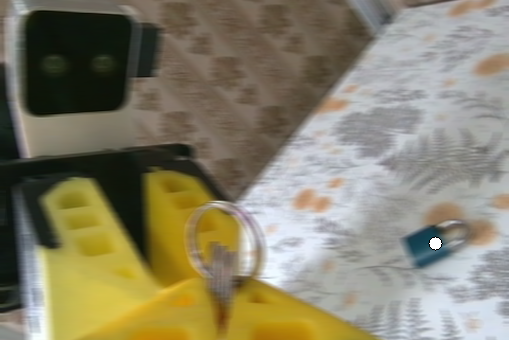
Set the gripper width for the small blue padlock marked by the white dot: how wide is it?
approximately 32 mm
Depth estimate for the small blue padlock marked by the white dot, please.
approximately 405 mm
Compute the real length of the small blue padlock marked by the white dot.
approximately 64 mm
